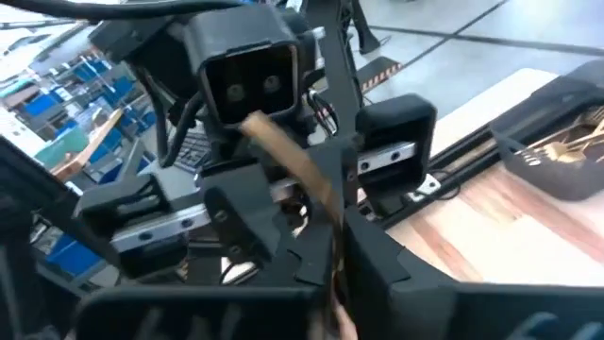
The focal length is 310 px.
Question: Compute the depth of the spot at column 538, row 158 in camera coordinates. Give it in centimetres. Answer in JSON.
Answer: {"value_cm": 39.8}

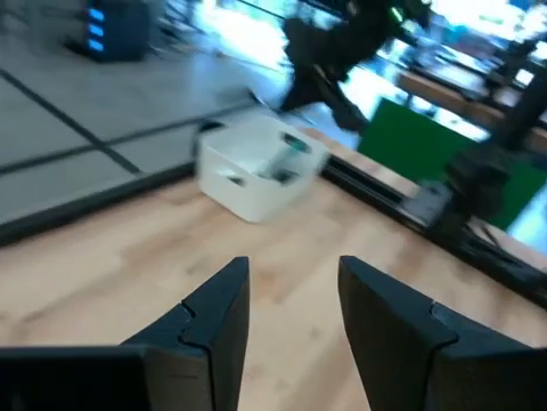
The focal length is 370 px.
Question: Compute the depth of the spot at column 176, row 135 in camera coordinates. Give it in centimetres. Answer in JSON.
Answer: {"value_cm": 246.7}

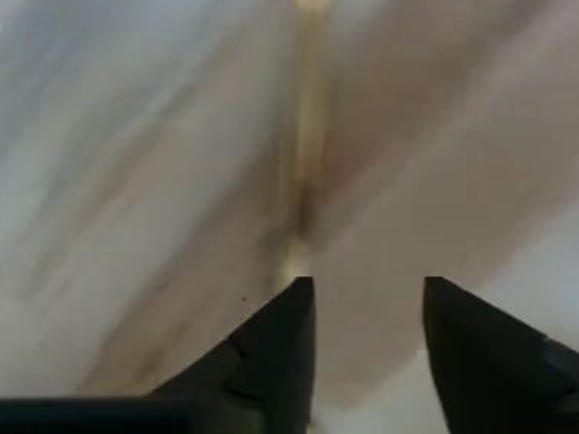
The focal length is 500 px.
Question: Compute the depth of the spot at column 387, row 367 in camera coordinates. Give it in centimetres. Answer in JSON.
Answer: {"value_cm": 14.7}

